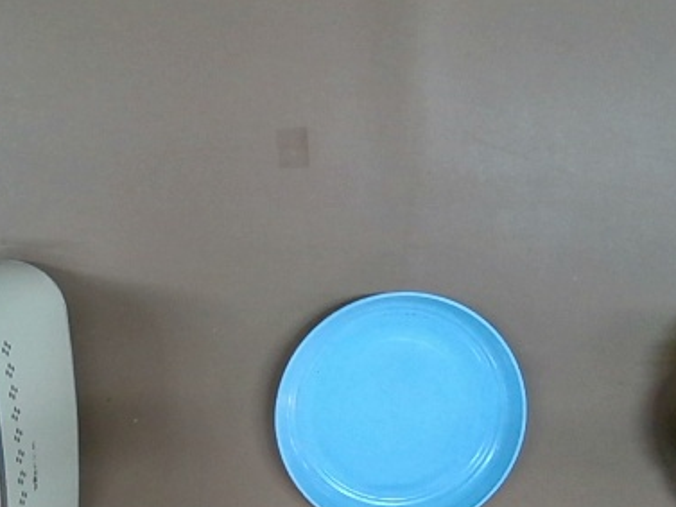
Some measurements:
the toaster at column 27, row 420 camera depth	40 cm
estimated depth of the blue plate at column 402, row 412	56 cm
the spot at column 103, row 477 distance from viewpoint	54 cm
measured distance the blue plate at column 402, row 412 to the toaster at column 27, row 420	29 cm
